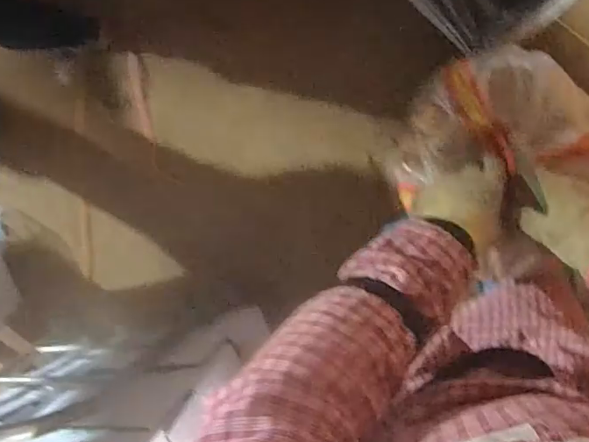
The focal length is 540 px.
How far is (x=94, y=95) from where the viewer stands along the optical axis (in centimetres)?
135.0

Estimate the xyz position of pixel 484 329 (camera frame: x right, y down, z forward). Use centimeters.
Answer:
(22.7, 12.7, 60.5)

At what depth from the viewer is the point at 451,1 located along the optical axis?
2.598 ft

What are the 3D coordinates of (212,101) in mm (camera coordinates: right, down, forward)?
(-194, -286, 1253)

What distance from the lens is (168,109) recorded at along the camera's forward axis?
1301 mm

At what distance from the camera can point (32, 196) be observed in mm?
1522

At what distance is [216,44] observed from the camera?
119.4cm

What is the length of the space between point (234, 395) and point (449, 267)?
215mm

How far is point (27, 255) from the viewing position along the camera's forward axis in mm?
1566

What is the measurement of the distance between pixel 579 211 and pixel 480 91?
18.6cm

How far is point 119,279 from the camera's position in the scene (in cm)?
147.5

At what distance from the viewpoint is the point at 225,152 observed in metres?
1.264

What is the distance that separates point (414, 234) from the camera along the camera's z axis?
44.7cm

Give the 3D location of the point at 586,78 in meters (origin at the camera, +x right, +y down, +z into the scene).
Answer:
(0.596, -0.295, 0.957)
